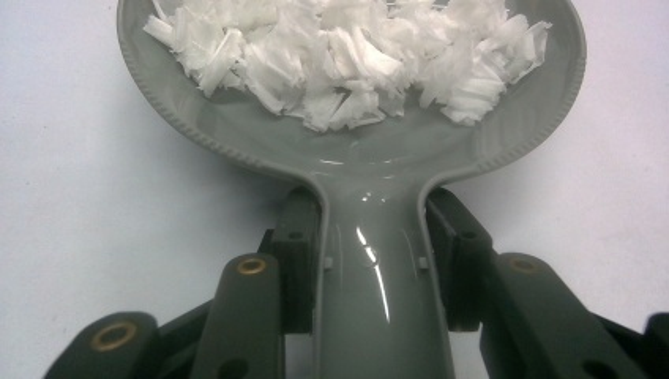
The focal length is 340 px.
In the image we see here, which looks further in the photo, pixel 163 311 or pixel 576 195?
pixel 576 195

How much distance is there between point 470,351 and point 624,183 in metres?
0.126

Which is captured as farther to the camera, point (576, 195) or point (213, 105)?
point (576, 195)

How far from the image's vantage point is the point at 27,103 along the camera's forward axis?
0.144m

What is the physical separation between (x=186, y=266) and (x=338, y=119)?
0.244 ft

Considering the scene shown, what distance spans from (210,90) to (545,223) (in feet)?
0.477

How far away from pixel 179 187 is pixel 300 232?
78 millimetres

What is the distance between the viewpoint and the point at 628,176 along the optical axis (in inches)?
6.51

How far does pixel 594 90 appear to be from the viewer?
194 millimetres

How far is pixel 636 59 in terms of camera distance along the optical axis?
21.4 cm

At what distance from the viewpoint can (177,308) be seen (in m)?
0.111

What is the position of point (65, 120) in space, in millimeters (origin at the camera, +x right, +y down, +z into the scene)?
(-113, -29, 142)

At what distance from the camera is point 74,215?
0.404 ft

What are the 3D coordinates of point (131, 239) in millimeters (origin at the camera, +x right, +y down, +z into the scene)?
(-72, 18, 121)

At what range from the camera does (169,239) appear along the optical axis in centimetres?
12.2

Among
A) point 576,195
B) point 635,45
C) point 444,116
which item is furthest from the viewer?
point 635,45

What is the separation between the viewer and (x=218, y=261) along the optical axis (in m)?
0.121
